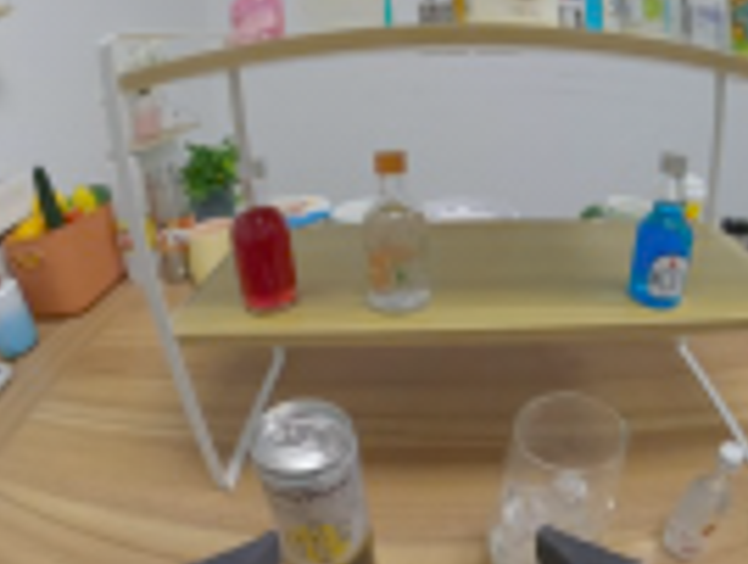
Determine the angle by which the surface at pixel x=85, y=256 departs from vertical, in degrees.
about 7 degrees
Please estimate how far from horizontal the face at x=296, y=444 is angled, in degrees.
about 3 degrees
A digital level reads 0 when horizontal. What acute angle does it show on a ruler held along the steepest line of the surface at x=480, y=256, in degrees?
about 1 degree
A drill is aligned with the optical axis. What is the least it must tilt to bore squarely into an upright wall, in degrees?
about 26 degrees
